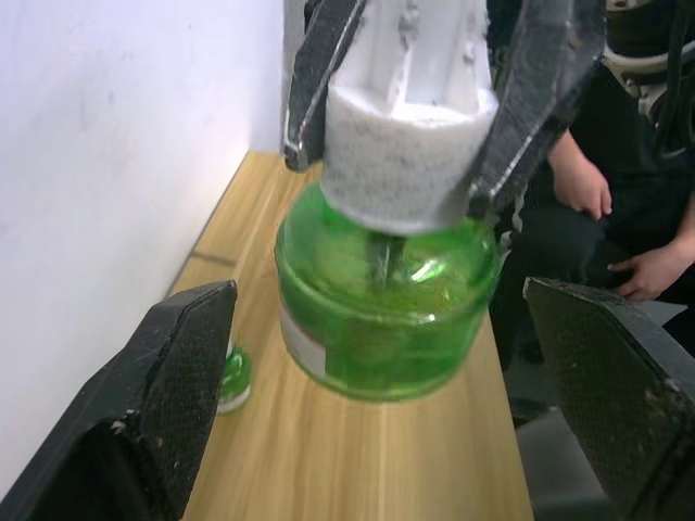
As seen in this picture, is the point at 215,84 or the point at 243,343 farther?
the point at 215,84

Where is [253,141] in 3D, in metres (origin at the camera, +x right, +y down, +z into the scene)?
(-0.137, -0.174, 0.640)

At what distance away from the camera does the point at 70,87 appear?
24.6 cm

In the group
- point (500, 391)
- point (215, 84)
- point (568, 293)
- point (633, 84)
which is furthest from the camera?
point (215, 84)

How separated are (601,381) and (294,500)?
0.244 metres

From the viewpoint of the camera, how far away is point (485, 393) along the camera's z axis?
33.0 centimetres

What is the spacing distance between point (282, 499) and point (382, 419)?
8.6 centimetres

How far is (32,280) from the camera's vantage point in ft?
0.759

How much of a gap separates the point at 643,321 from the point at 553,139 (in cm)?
3.4

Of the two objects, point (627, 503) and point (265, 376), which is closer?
point (627, 503)

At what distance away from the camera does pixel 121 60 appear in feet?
0.960

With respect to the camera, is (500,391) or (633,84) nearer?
(633,84)

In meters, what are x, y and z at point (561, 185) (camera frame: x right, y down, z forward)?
(0.431, -0.146, 0.849)

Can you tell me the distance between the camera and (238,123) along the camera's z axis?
0.565 meters

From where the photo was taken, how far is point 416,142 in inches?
2.45

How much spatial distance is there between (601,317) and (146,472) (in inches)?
3.06

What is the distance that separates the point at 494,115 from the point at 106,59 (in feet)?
0.970

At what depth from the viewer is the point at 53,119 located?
23.6 centimetres

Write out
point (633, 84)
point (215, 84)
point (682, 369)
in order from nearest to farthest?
1. point (682, 369)
2. point (633, 84)
3. point (215, 84)

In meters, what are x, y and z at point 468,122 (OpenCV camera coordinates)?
(0.018, -0.020, 0.062)

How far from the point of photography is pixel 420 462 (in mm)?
287

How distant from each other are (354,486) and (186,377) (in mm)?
240

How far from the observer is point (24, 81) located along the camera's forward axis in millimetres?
215
